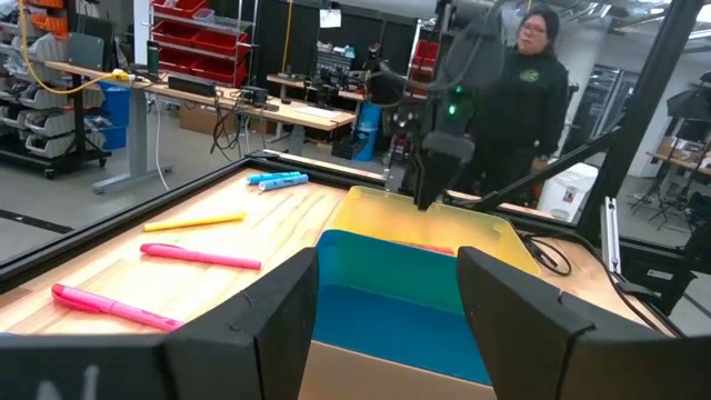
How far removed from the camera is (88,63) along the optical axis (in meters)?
2.205

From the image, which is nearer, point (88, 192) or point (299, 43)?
point (88, 192)

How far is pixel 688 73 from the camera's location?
3899mm

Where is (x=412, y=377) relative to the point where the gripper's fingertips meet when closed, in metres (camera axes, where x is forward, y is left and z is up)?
(0.122, -0.025, -0.093)

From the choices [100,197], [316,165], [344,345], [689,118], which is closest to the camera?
[344,345]

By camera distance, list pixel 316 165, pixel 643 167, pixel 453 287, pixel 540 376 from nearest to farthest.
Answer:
pixel 540 376, pixel 453 287, pixel 316 165, pixel 643 167

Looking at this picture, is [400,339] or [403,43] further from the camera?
[403,43]

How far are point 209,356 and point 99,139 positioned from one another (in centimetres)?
350.6

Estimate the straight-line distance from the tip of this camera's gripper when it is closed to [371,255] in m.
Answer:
0.303

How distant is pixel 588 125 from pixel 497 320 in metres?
5.121

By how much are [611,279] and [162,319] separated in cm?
65.1

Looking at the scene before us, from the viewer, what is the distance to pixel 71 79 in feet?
8.013

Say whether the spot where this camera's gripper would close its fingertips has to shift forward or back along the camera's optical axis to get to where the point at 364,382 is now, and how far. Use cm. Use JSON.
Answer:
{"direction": "forward", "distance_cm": 12.8}

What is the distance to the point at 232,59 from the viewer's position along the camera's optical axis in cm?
405.1

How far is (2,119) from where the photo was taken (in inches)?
94.19

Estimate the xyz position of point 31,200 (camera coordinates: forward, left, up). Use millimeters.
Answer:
(2134, 1961, 15)

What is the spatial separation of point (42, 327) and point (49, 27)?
9.101 ft

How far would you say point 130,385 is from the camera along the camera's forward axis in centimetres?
3.6

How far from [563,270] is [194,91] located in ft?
7.071

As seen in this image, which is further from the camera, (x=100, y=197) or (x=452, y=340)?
(x=100, y=197)

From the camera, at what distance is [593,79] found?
164.59 inches

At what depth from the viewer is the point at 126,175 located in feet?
8.461

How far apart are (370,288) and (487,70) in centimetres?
27.8

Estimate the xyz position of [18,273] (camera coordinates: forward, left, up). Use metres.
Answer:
(0.340, 0.325, -0.068)

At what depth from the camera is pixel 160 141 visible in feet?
11.535

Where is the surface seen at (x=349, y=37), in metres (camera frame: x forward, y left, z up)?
(4.227, 0.107, 1.958)

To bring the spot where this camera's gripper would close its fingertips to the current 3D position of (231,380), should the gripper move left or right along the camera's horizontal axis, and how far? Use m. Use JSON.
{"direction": "left", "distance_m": 0.027}
